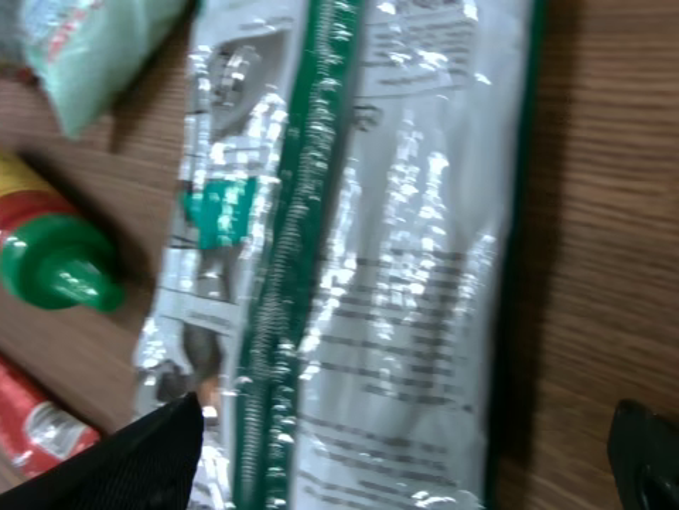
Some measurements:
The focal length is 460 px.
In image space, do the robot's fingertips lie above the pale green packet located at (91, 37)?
No.
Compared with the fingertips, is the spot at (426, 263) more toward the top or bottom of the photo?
The spot at (426, 263) is nearer the top of the photo than the fingertips.
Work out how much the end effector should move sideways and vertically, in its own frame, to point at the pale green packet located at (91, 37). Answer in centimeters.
Move 13.3 cm to the left and 7.5 cm up.
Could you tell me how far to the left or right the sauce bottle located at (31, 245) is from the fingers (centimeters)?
14.6 cm to the left, more or less.
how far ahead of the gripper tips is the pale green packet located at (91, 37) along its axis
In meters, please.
Something like 0.139 m.
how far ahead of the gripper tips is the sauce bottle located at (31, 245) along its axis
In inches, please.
3.5 in more.
